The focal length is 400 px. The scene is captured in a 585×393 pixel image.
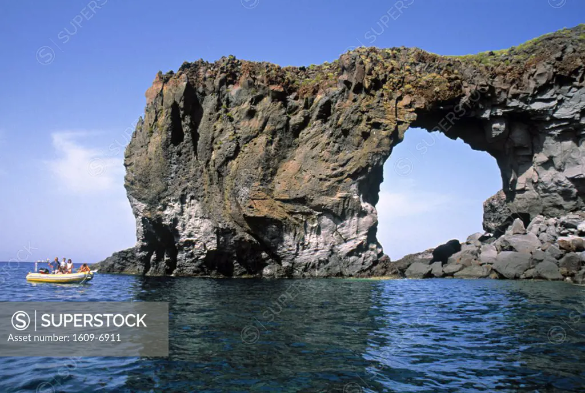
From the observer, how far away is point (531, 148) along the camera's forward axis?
4712 cm

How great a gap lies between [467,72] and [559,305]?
104 ft

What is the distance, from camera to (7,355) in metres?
10.6

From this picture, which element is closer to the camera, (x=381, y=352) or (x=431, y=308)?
(x=381, y=352)

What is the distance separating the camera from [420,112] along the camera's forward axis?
4325 cm

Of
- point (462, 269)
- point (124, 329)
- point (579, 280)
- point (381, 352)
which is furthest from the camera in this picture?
point (462, 269)

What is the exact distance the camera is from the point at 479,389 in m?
8.56

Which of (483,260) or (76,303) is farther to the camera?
(483,260)

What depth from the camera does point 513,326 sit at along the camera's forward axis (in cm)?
1483

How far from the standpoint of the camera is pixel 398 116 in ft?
140

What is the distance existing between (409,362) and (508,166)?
1859 inches

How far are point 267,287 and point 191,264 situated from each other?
1618cm

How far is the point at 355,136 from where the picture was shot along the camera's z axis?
139 ft

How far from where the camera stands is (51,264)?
3919 cm

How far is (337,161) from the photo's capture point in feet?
137

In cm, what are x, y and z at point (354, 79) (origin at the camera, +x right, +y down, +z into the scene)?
(681, -1290, 4362)

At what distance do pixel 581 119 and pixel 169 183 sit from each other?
44851mm

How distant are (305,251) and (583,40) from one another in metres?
37.9

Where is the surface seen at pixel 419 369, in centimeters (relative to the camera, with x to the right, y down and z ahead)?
(317, 433, 991)

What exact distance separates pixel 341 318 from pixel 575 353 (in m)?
8.16

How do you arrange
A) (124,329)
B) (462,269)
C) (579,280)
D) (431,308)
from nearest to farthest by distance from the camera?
1. (124,329)
2. (431,308)
3. (579,280)
4. (462,269)

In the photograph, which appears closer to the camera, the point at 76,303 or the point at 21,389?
the point at 21,389

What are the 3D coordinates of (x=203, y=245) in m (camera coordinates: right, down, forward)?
(-9.59, 5.24, 42.59)
